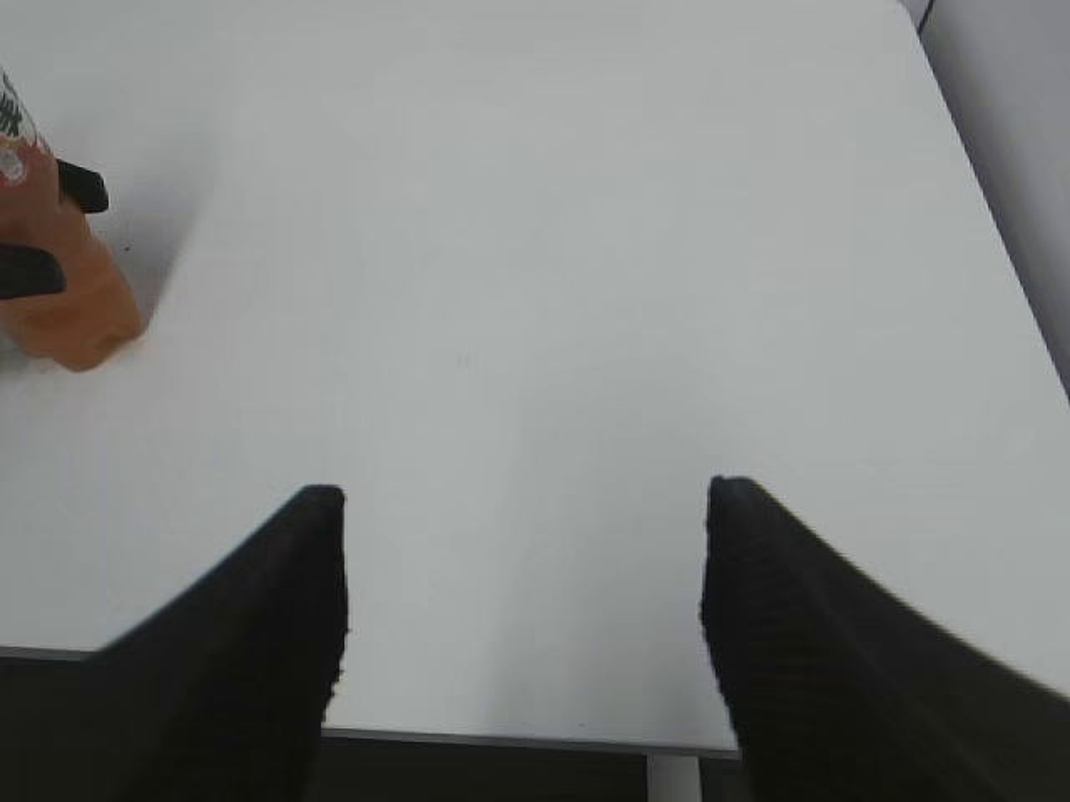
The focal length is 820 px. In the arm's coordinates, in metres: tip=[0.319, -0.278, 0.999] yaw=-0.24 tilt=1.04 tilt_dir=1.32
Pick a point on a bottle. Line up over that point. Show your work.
Bottle: at (76, 326)
Where the gripper would land: (507, 794)
Gap right in the image ≈ -0.214 m
Gap up in the image ≈ 0.210 m
Image right, in the arm's axes = (cos(yaw), sin(yaw)) = (cos(-0.24), sin(-0.24)) = (0.971, -0.238)
Image up, in the arm's axes = (-sin(yaw), cos(yaw)) = (0.238, 0.971)
Move = gap right × image right + gap up × image up = -0.214 × (0.971, -0.238) + 0.210 × (0.238, 0.971) = (-0.158, 0.255) m
New position = tip + move = (0.319, -0.278) + (-0.158, 0.255) = (0.161, -0.023) m
Length of the move = √((-0.158)² + 0.255²) = 0.300 m
Lined up before moving (within 0.02 m)? 0.300 ≥ 0.02, so no
